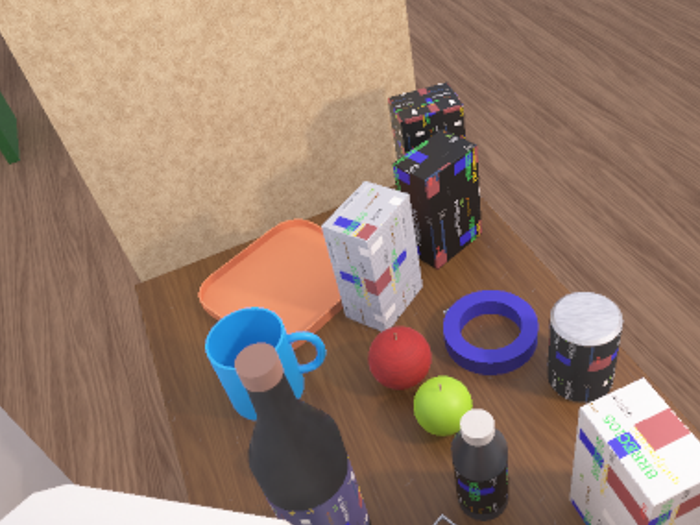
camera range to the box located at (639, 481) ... 0.503 metres.
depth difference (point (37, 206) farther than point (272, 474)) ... 1.972 metres.
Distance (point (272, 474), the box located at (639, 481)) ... 0.281 metres.
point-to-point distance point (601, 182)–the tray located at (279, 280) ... 1.451 metres.
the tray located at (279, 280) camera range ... 0.969 metres.
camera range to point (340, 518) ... 0.589 metres.
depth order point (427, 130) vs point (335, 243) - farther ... Point (427, 130).
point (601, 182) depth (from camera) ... 2.087 metres.
